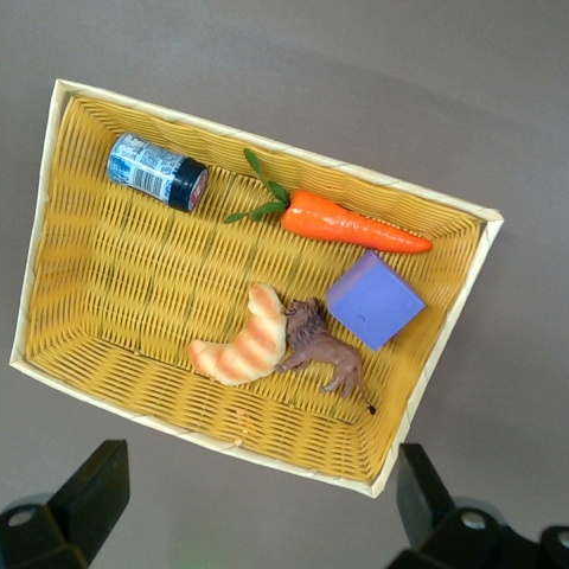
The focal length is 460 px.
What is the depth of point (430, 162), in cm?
43.0
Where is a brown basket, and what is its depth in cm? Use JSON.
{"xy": [133, 277], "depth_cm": 48.0}
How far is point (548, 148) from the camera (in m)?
0.419
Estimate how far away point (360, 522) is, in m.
0.525
